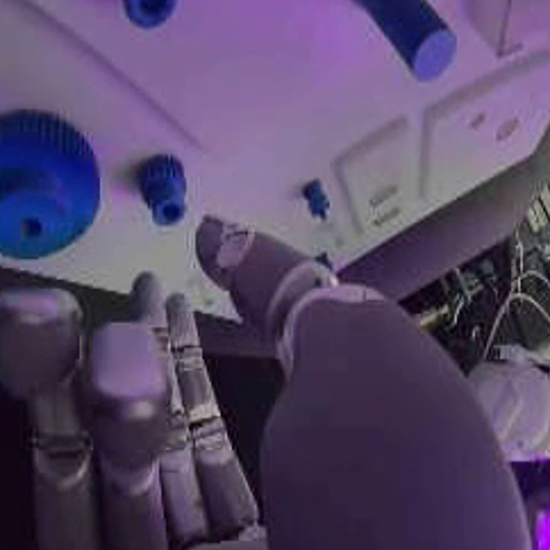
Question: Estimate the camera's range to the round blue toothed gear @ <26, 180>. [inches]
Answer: Approx. 3.4 inches.

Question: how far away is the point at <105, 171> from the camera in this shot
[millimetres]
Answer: Approx. 126 millimetres.

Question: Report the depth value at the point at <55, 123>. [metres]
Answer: Approx. 0.094 metres.

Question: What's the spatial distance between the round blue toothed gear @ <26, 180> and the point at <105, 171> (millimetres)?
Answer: Approx. 42 millimetres.

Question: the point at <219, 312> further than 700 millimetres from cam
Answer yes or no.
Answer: No.

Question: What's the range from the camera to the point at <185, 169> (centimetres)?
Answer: Approx. 15.0 centimetres.

